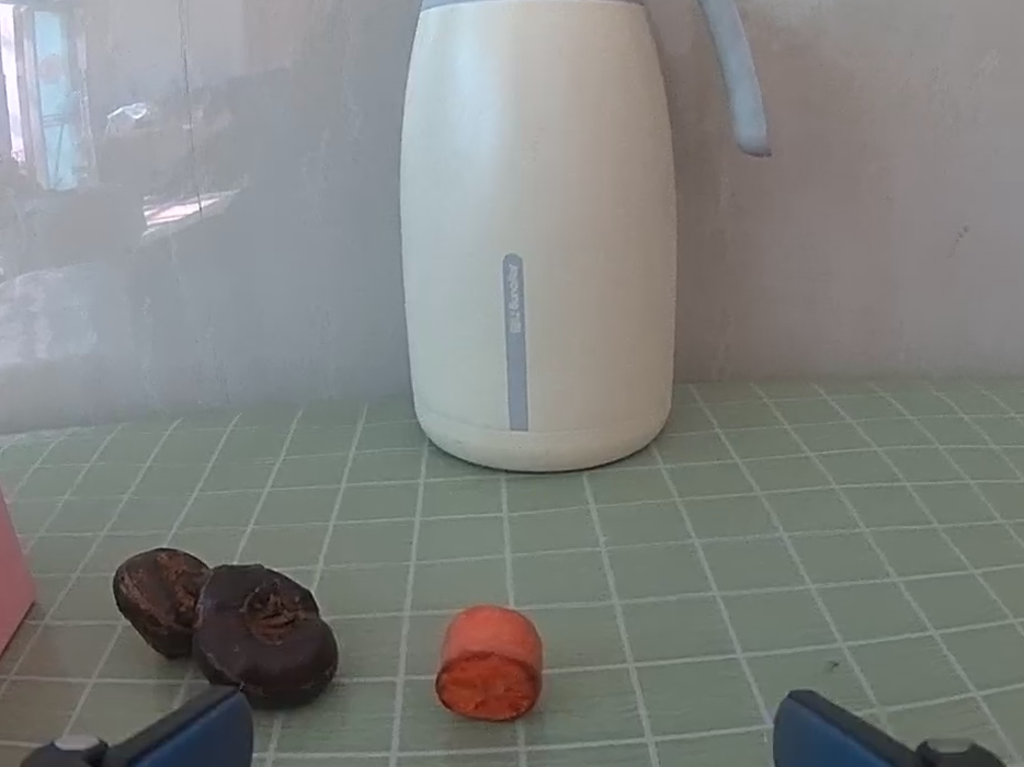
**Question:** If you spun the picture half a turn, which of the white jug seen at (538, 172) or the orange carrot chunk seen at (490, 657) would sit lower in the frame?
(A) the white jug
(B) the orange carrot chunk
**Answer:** (A) the white jug

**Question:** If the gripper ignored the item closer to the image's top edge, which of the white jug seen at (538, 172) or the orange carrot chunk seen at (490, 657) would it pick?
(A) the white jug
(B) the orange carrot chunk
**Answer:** (B) the orange carrot chunk

